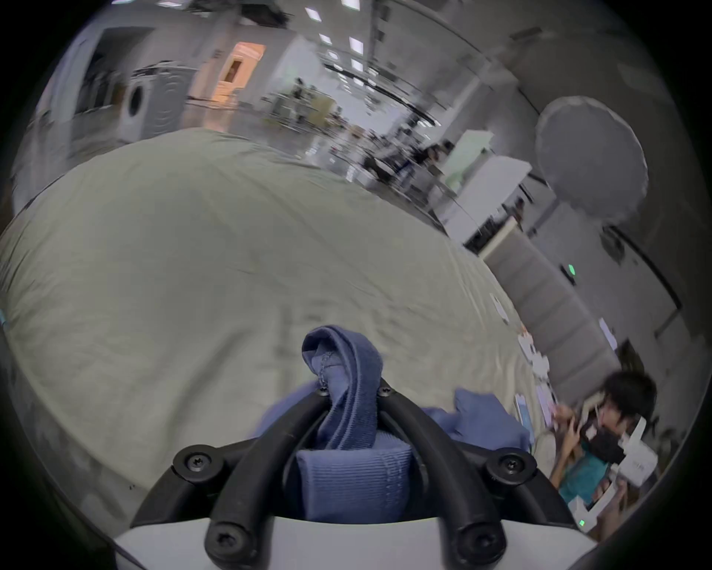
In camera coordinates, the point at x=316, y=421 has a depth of 7.2 cm.
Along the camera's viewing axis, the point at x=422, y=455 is 5.2 cm out.
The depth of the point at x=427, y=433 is 6.0 cm.
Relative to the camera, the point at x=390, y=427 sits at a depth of 7.0 cm.
